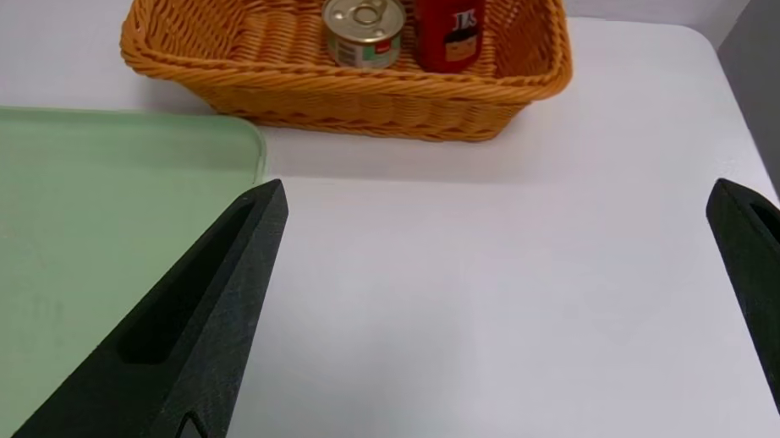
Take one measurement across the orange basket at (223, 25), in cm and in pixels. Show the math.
Real size ≈ 29.9 cm
Edge pixels: (132, 4), (568, 43)
Size in pixels = √((568 − 132)² + (43 − 4)²) = 438 px
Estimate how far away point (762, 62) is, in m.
0.64
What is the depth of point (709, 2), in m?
0.54
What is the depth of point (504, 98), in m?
0.35
